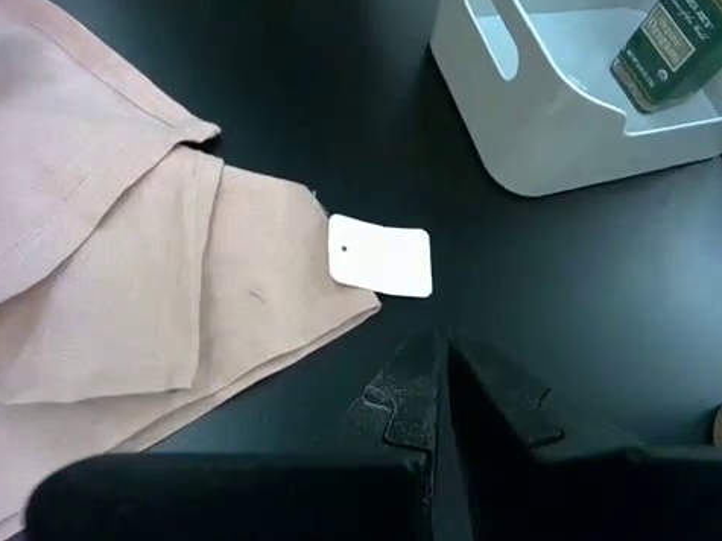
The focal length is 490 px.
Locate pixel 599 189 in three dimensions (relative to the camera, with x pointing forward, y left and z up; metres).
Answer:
(0.265, -0.134, 0.046)

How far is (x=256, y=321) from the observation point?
0.670 ft

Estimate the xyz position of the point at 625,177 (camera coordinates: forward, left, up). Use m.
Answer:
(0.265, -0.149, 0.053)

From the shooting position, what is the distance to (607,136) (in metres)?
0.200

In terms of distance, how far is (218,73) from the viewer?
0.254 metres

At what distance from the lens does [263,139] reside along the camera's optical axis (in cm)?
24.4

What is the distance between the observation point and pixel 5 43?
0.214 meters

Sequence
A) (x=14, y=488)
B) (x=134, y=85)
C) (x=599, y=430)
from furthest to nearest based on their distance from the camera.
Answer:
(x=134, y=85) > (x=14, y=488) > (x=599, y=430)

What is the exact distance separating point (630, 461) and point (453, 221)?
0.693ft

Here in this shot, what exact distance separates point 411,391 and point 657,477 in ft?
0.140

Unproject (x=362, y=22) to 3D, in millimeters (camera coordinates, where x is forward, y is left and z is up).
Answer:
(284, -1, 144)

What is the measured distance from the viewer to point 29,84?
0.217 meters

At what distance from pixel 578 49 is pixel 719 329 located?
18.9 cm

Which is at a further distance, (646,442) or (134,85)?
(134,85)

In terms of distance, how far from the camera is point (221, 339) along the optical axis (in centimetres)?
19.8

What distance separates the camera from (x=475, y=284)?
23.2 centimetres

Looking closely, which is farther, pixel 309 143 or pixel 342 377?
pixel 309 143

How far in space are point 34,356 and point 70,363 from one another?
11mm

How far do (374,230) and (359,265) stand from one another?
2.0cm

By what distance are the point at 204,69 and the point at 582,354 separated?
0.766ft

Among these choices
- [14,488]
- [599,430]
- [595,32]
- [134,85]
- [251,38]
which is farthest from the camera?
[595,32]

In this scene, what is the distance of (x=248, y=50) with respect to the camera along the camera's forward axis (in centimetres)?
26.3

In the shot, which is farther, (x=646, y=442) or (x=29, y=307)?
(x=646, y=442)
